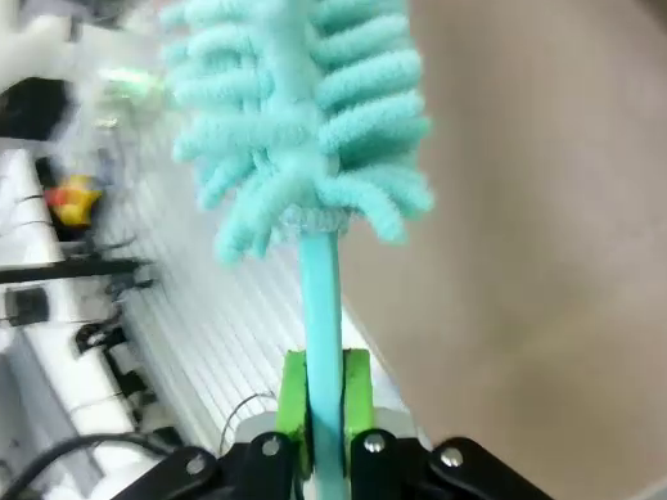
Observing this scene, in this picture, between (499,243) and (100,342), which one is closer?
(499,243)

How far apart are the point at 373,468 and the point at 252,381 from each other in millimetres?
652

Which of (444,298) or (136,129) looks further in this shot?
(136,129)

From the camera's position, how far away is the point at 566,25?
1.146ft

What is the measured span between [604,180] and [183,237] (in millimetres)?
646

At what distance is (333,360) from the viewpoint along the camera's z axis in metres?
0.116

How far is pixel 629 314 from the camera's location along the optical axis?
1.109 ft

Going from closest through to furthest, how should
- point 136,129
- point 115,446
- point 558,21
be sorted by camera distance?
1. point 558,21
2. point 115,446
3. point 136,129

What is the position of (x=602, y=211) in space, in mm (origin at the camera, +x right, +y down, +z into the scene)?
(227, -32, 347)

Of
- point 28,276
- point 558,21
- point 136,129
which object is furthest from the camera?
point 136,129

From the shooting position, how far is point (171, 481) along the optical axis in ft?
0.285

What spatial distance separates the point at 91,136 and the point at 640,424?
3.441 ft

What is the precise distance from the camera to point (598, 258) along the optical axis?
351mm

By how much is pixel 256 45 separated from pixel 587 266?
0.353 metres

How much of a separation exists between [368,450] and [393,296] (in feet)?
1.144

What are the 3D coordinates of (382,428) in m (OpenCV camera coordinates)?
(0.012, 0.044, 0.109)

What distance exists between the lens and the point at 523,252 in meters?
0.383

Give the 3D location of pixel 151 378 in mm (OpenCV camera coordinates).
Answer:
(-347, 246, 819)

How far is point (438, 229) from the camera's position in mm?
418

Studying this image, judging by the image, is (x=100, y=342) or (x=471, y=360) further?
(x=100, y=342)

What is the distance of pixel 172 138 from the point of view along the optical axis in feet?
2.548

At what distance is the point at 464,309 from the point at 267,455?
1.126 ft

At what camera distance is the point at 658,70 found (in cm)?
31.2
